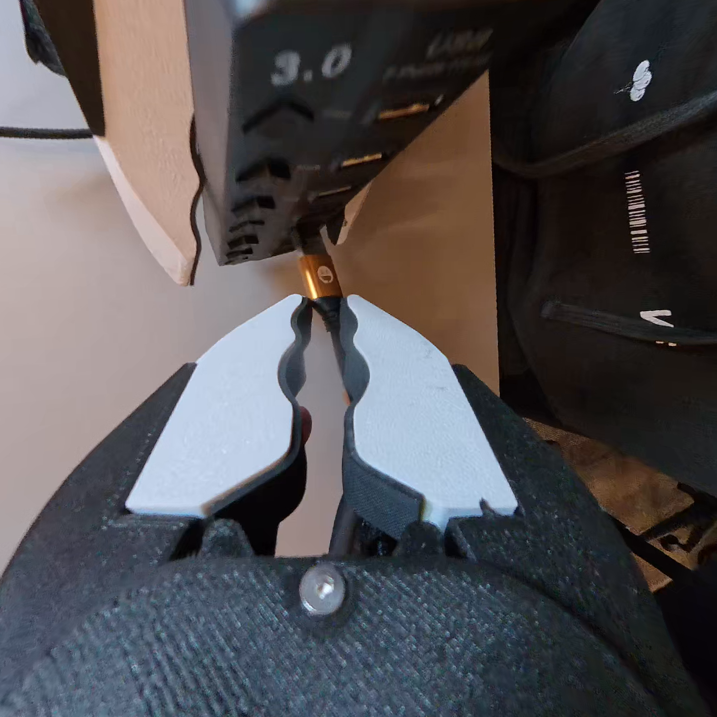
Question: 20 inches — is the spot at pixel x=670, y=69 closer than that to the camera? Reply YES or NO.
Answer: YES

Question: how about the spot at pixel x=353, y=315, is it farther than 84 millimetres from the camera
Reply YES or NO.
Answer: YES

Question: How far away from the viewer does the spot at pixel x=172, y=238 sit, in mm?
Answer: 114 millimetres

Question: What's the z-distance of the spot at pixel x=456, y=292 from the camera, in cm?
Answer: 28.7 centimetres

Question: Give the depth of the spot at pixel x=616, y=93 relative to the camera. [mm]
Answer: 217 millimetres

